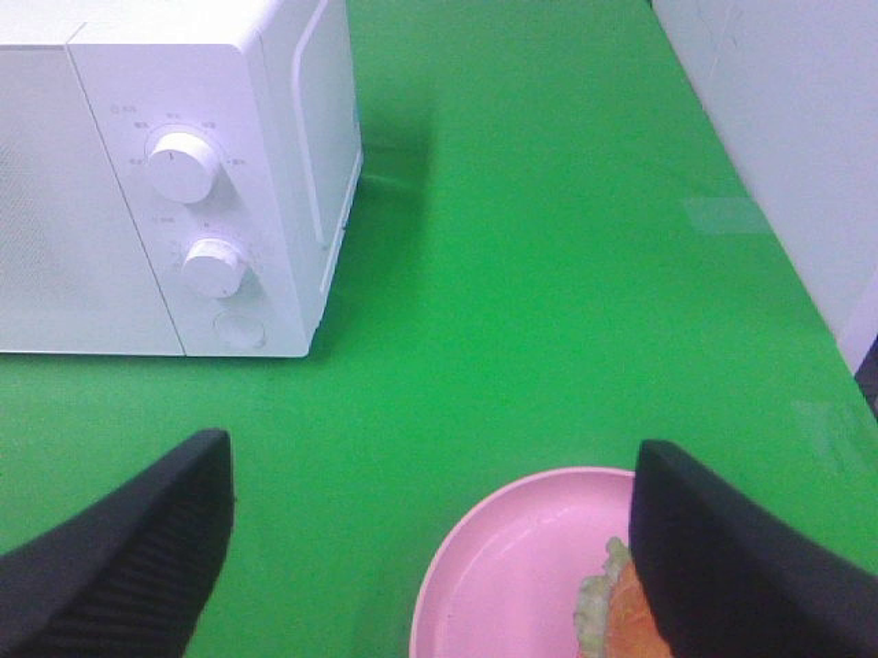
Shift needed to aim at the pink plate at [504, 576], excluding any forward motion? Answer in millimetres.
41 millimetres to the right; 211 millimetres down
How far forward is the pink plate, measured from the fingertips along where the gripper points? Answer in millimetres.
207 millimetres
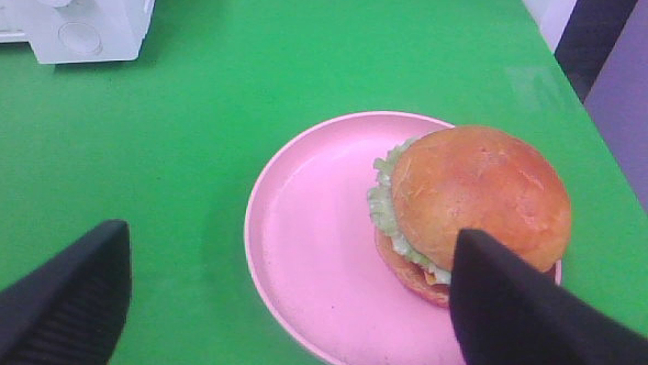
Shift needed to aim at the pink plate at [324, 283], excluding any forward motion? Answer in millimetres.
23 millimetres to the right; 167 millimetres down
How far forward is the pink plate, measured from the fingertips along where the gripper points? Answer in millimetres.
211 millimetres
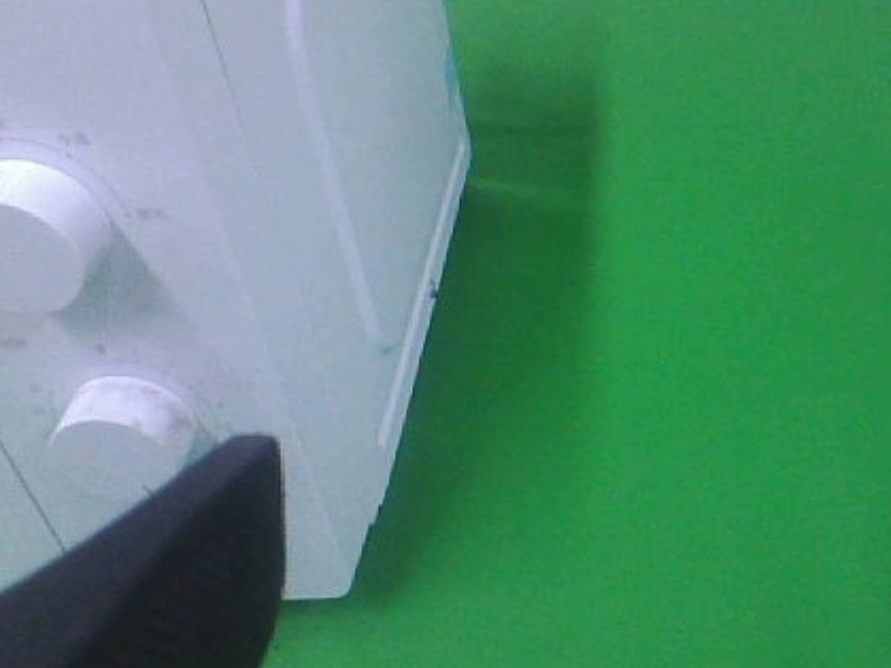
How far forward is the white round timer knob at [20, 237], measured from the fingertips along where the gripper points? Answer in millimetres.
146 millimetres
